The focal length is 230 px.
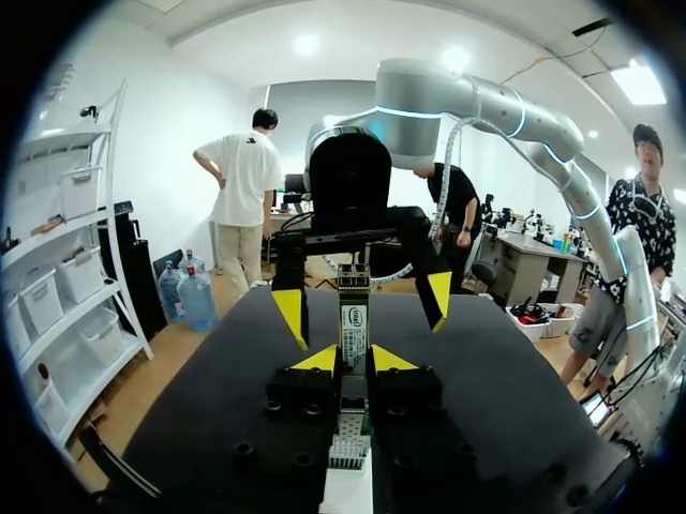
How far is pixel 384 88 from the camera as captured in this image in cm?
23.8

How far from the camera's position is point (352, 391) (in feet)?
0.96

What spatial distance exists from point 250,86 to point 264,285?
334.7cm

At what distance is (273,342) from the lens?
1.252 ft

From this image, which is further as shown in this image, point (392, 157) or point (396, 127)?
point (392, 157)

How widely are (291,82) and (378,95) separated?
3.27m

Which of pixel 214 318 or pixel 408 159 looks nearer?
pixel 408 159

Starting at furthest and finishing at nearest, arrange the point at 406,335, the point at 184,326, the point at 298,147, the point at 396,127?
the point at 298,147, the point at 184,326, the point at 406,335, the point at 396,127

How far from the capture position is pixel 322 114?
8.223ft

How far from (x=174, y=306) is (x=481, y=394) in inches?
79.22

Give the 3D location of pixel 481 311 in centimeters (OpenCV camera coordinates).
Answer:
(33.5, 12.9, 51.2)

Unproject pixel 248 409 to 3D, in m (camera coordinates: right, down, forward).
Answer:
(-0.142, 0.200, 0.232)

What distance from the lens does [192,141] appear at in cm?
171.6

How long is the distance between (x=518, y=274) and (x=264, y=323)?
1873mm

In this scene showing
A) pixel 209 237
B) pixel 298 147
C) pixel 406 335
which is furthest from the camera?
pixel 298 147

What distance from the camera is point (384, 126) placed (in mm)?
276

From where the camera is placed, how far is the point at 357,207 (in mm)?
200

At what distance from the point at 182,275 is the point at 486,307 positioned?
192.3 cm

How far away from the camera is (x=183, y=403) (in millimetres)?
205

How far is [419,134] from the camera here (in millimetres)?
269

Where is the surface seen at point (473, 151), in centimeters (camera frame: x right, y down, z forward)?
(161.4, -149.0, 247.0)

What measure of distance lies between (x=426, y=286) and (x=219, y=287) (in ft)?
8.07

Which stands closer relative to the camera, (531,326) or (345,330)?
(345,330)
